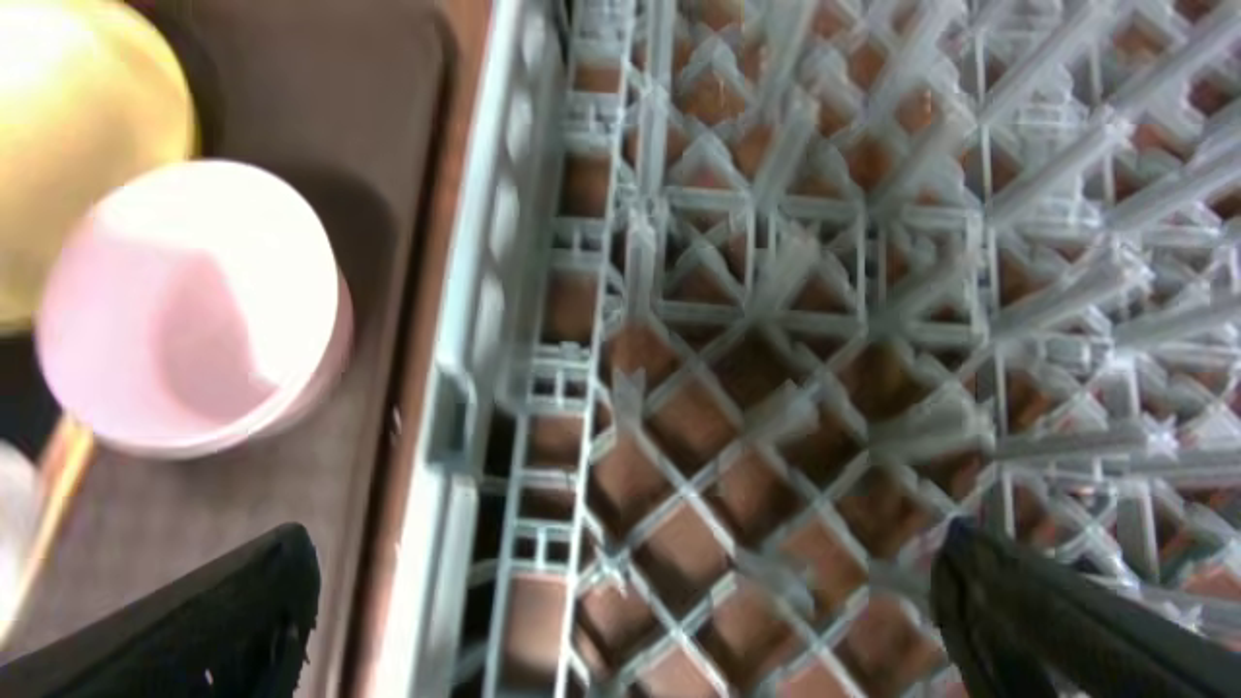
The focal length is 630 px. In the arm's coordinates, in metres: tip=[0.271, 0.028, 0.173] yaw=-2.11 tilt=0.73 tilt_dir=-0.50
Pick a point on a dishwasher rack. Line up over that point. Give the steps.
Dishwasher rack: at (842, 309)
Where the gripper would land: (627, 556)
Error right in the picture ≈ 0.094 m
Error up in the picture ≈ 0.105 m
Picture right, in the arm's axes = (cos(yaw), sin(yaw)) = (cos(-2.11), sin(-2.11)) = (-0.513, -0.858)
Picture up, in the arm's axes = (-sin(yaw), cos(yaw)) = (0.858, -0.513)
Move = error right × picture right + error up × picture up = 0.094 × (-0.513, -0.858) + 0.105 × (0.858, -0.513) = (0.042, -0.135) m
New position = tip + move = (0.271, 0.028) + (0.042, -0.135) = (0.313, -0.107) m
Length of the move = √(0.042² + (-0.135)²) = 0.141 m
Lined up already (within 0.02 m)? 0.141 ≥ 0.02, so no
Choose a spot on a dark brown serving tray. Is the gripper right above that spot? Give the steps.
Dark brown serving tray: at (330, 66)
Where the gripper would land: (627, 556)
Error right in the picture ≈ -0.158 m
Error up in the picture ≈ 0.242 m
Picture right, in the arm's axes = (cos(yaw), sin(yaw)) = (cos(-2.11), sin(-2.11)) = (-0.513, -0.858)
Picture up, in the arm's axes = (-sin(yaw), cos(yaw)) = (0.858, -0.513)
Move = error right × picture right + error up × picture up = -0.158 × (-0.513, -0.858) + 0.242 × (0.858, -0.513) = (0.289, 0.011) m
New position = tip + move = (0.271, 0.028) + (0.289, 0.011) = (0.560, 0.039) m
Length of the move = √(0.289² + 0.011²) = 0.289 m
Lined up (within 0.02 m)? 0.289 ≥ 0.02, so no
